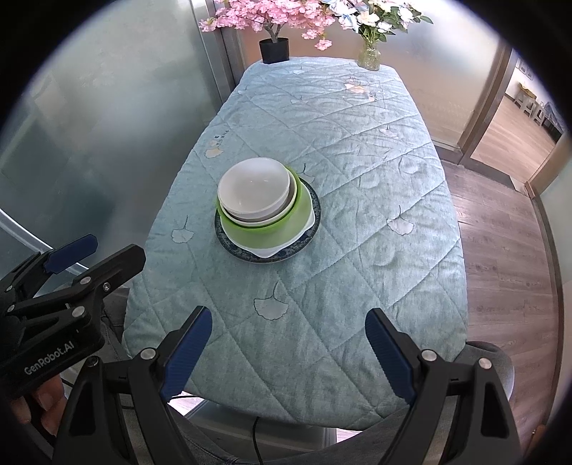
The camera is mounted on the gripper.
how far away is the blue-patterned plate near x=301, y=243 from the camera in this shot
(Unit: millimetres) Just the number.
316
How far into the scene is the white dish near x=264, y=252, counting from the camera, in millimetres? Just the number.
304
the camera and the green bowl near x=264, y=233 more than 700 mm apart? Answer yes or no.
no
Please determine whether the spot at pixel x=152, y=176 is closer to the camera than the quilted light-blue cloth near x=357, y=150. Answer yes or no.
no
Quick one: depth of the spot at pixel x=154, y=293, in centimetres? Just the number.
32
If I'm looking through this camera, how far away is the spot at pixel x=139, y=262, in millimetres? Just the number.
114
